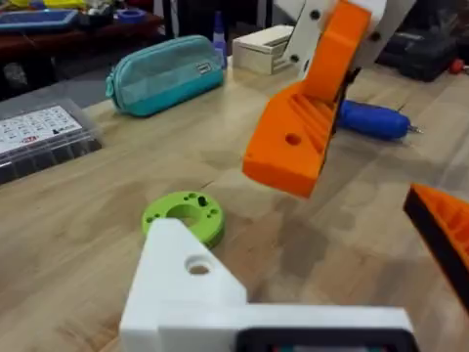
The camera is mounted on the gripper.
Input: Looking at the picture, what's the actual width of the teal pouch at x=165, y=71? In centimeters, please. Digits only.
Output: 10.5
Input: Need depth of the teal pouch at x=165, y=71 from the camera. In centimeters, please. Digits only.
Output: 62.7
